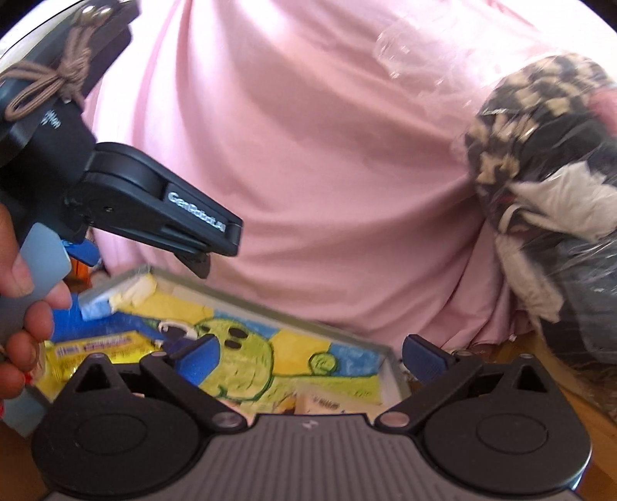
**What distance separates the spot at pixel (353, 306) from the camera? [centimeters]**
36.2 centimeters

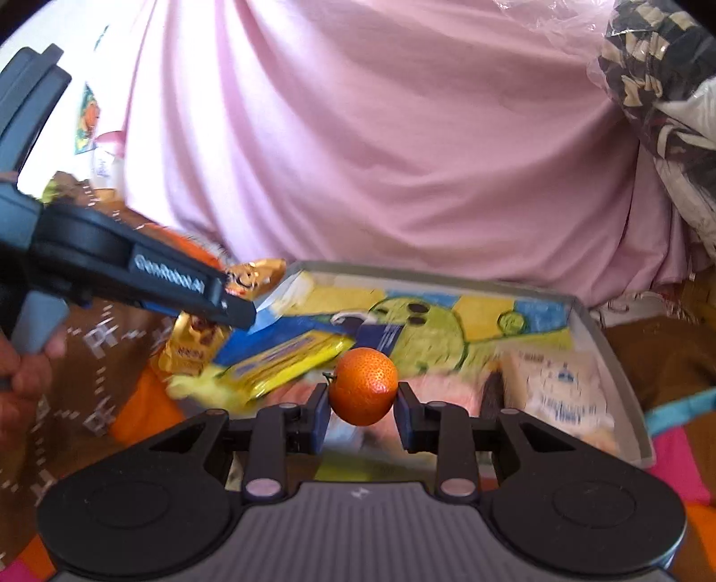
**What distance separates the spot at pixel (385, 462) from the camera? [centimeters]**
17.3 centimeters

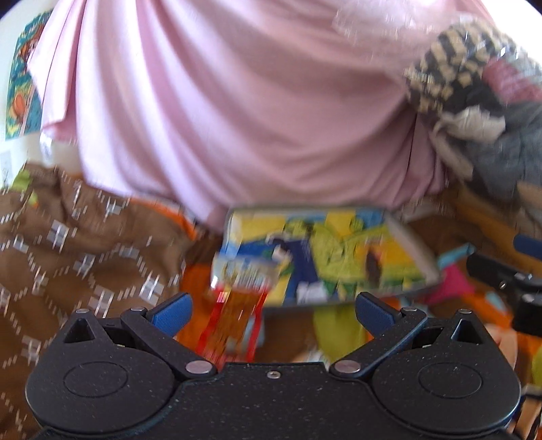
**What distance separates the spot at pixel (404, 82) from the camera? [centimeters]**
37.6 centimeters

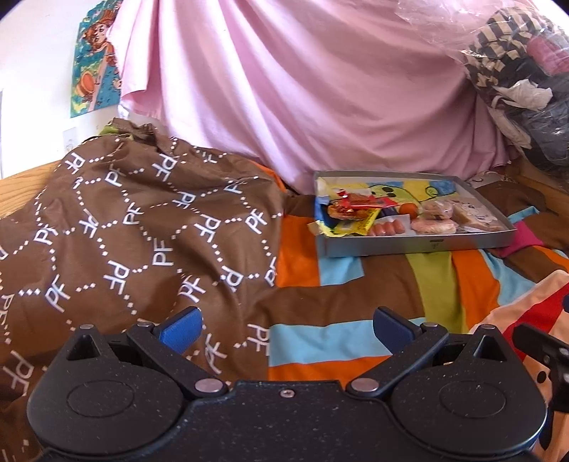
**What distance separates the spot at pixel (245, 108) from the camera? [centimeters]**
46.7 centimeters

